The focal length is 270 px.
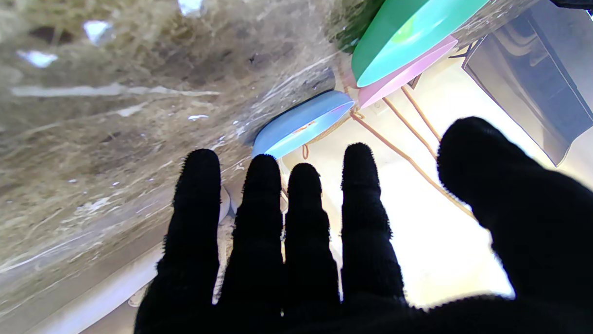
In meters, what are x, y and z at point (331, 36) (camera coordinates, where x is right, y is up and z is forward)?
(0.022, 0.083, 0.167)

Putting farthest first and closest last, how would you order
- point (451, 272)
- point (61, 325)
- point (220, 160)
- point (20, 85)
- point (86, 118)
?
point (451, 272) → point (61, 325) → point (220, 160) → point (86, 118) → point (20, 85)

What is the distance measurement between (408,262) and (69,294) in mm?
682

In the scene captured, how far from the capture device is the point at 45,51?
0.240 feet

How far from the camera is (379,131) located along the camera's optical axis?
0.708 metres

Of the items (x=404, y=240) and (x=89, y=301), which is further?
(x=404, y=240)

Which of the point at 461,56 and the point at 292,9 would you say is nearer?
the point at 292,9

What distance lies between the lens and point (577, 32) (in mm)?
782

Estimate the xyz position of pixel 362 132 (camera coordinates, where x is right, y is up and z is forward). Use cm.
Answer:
(17.2, 9.0, 68.8)

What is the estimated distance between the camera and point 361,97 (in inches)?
14.07

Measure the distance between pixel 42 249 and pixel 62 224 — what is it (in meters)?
0.057

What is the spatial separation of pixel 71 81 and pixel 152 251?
489mm

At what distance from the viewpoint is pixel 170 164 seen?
21.9 cm

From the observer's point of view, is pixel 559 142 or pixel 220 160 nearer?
pixel 220 160

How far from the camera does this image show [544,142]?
2.399ft

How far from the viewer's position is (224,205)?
0.547m

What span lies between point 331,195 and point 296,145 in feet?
0.926

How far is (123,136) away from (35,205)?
0.241ft

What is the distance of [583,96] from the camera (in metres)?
0.755

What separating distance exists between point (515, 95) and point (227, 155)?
854mm

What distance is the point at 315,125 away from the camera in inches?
13.33

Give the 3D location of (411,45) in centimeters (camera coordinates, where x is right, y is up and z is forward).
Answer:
(10.9, 11.5, 24.8)

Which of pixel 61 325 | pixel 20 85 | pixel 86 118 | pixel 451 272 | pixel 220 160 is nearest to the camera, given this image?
pixel 20 85
